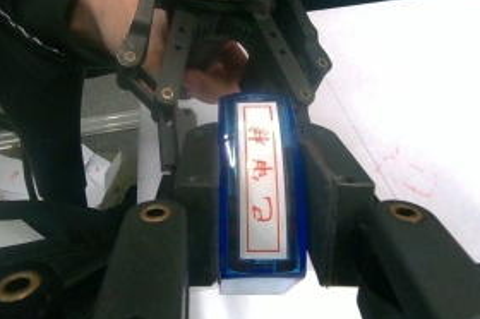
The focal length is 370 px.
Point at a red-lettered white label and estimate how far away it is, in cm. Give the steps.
Pixel: (263, 223)
Endpoints: (259, 104), (264, 258)
Size in the image = sqrt((264 - 259)**2 + (258 - 104)**2) = 154 px
Real size ~ 3.8 cm
Distance = focal length * real size / size in the image = 370 * 3.8 / 154 = 9.1 cm
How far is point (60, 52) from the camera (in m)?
0.274
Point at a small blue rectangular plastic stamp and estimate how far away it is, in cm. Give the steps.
Pixel: (261, 167)
Endpoints: (263, 95), (263, 292)
Size in the image = 292 - 95 = 197 px
Real size ~ 5.0 cm
Distance = focal length * real size / size in the image = 370 * 5.0 / 197 = 9.4 cm
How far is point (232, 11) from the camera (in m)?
0.185
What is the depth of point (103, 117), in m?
1.389
